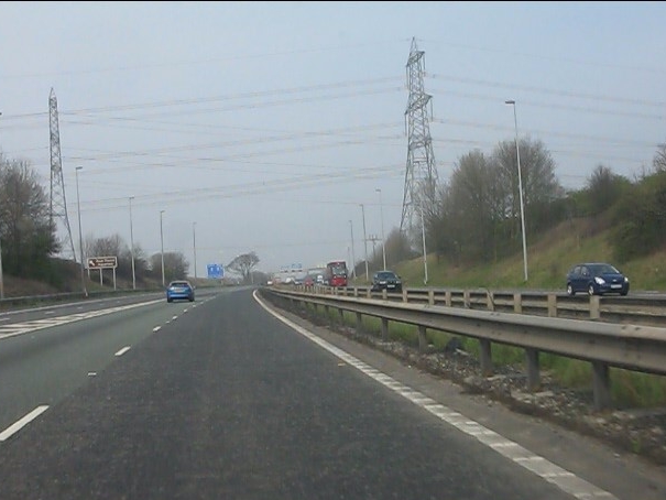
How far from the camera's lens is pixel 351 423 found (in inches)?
412

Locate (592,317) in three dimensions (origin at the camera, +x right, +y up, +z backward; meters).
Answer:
(5.21, -1.36, -19.09)

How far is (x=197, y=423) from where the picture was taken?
10773 mm

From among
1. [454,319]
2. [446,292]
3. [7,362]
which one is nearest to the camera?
[454,319]

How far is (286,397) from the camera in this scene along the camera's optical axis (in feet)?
42.3

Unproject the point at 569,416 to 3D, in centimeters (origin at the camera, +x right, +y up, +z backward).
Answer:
(252, -178, -1014)

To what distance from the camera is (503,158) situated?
70.6 m

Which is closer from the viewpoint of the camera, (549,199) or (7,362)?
(7,362)

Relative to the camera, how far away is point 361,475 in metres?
7.80

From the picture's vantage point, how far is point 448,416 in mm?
10767

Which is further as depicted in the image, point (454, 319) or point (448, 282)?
point (448, 282)

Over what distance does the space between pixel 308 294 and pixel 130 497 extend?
30.8 m

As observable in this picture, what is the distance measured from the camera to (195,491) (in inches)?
289

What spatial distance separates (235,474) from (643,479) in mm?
3275

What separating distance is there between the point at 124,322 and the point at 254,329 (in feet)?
28.7

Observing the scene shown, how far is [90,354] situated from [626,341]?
14.7 m

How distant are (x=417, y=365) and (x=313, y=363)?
84.7 inches

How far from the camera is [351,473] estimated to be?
7.89 metres

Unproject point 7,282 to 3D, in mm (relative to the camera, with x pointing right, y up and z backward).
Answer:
(-26704, -2662, -78187)

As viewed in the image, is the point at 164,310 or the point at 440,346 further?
the point at 164,310

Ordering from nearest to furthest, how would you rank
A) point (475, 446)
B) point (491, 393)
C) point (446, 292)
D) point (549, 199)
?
point (475, 446) → point (491, 393) → point (446, 292) → point (549, 199)

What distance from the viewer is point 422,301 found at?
31.6m

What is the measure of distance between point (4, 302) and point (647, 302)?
1778 inches
